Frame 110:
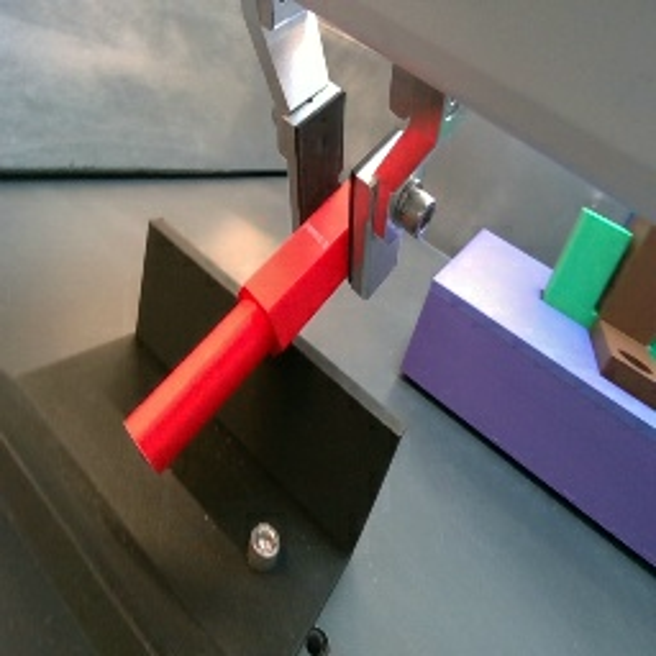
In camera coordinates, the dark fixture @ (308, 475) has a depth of 14.3 centimetres.
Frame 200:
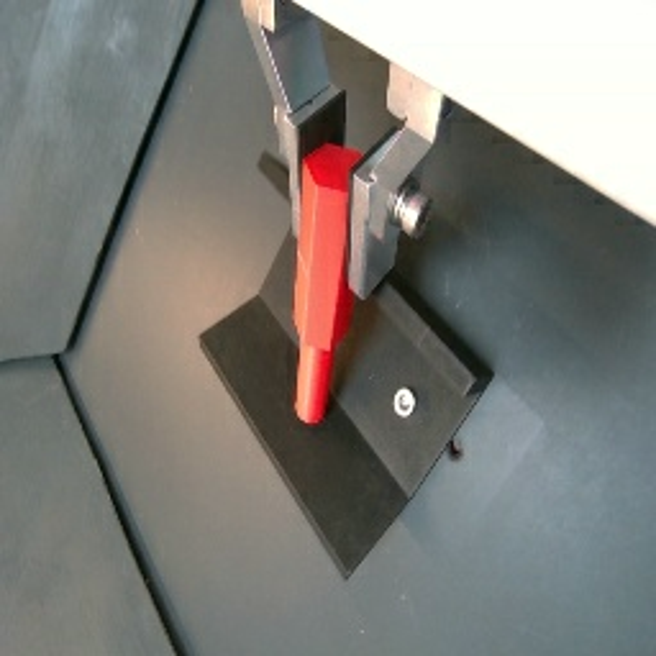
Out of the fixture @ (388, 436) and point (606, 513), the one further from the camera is the fixture @ (388, 436).
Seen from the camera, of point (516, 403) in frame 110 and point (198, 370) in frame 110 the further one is point (516, 403) in frame 110.
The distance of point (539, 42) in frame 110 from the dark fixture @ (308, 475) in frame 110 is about 11.7 centimetres.
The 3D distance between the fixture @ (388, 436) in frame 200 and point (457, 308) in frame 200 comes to 5.6 centimetres.
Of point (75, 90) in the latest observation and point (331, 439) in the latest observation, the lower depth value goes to point (331, 439) in the latest observation.
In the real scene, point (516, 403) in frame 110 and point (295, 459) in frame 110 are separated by 14.4 centimetres, point to point.
